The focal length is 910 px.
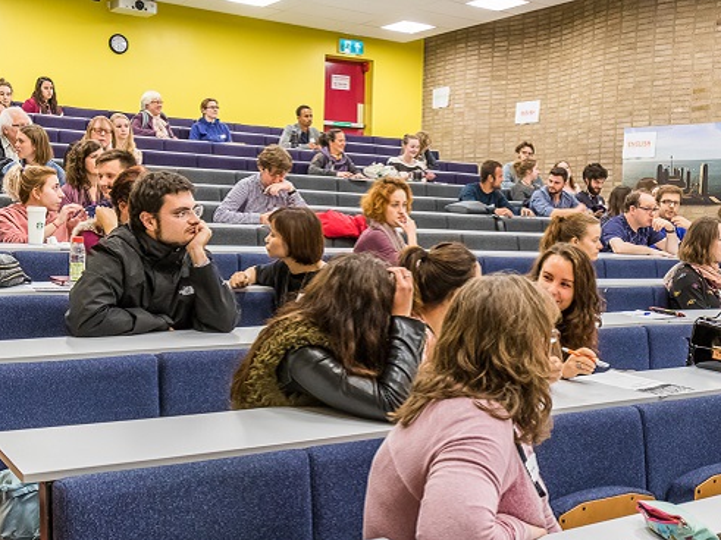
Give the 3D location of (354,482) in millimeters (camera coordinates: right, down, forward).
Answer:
(-13, 474, 2025)

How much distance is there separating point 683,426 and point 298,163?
25.2ft

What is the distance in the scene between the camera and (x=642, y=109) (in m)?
11.0

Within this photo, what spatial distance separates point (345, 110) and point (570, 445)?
13367 millimetres

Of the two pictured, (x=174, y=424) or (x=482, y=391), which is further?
(x=174, y=424)

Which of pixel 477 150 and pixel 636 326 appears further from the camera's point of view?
pixel 477 150

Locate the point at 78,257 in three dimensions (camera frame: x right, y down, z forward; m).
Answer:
(-1.13, -0.05, 3.65)

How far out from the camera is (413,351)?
7.19ft

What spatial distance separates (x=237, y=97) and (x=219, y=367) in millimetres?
11740

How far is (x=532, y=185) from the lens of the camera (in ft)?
31.8

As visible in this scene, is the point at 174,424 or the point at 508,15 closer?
the point at 174,424

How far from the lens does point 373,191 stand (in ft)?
16.5

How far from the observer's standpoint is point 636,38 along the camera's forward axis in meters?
11.1

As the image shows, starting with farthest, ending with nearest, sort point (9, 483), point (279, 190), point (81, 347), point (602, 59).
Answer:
point (602, 59) > point (279, 190) > point (81, 347) > point (9, 483)

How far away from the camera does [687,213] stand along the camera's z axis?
10465 millimetres

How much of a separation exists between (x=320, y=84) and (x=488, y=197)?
22.7 ft

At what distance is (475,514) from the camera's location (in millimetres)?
1417

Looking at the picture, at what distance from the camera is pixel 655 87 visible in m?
10.9

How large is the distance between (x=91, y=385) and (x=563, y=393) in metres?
1.30

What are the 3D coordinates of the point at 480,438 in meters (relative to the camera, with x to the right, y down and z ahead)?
(0.20, 0.28, 1.53)

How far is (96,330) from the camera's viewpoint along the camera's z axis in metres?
2.93

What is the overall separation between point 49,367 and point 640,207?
490 centimetres

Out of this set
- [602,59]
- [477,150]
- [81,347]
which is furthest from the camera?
[477,150]
